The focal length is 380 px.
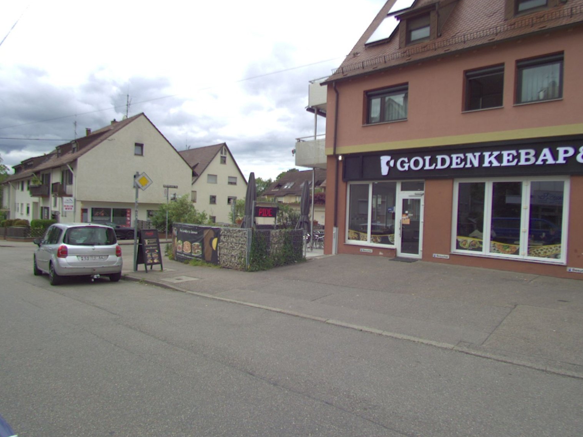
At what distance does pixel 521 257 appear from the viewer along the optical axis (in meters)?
11.1

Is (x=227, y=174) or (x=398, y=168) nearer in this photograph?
(x=398, y=168)

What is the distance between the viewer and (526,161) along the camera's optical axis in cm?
1084

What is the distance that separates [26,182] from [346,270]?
155ft

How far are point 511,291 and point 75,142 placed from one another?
34866mm

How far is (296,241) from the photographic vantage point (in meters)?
13.0

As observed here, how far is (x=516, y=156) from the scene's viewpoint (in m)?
11.0

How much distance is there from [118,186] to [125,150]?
10.1ft

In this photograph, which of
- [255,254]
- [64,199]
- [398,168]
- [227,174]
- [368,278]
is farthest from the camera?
[227,174]

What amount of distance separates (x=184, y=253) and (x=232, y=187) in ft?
131

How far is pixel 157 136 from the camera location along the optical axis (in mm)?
34400

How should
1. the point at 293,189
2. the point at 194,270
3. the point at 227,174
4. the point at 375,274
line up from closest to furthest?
the point at 375,274 < the point at 194,270 < the point at 227,174 < the point at 293,189

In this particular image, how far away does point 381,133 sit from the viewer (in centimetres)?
1366

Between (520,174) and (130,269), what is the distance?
12.2 metres

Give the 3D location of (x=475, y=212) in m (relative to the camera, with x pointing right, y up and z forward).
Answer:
(7.49, 0.24, 15.83)

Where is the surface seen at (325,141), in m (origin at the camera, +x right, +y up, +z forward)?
(1.34, 2.95, 15.19)

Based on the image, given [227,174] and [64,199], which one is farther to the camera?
[227,174]

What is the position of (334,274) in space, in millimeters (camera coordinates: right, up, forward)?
(1206, -1512, 10771)

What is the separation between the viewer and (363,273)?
1105 centimetres

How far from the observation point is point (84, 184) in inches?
1196

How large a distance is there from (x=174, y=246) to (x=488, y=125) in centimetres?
1320

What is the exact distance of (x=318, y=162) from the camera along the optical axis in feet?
53.3

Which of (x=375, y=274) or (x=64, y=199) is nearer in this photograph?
(x=375, y=274)
